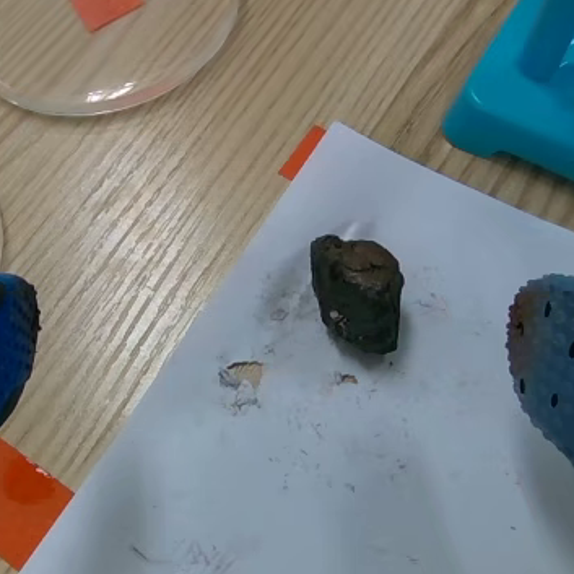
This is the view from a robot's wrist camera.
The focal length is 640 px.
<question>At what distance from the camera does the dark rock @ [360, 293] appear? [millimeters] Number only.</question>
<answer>134</answer>
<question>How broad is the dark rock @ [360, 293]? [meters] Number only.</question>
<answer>0.019</answer>
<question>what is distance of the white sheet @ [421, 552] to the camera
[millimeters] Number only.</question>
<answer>129</answer>
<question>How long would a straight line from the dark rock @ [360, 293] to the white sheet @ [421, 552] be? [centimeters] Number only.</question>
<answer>5.4</answer>
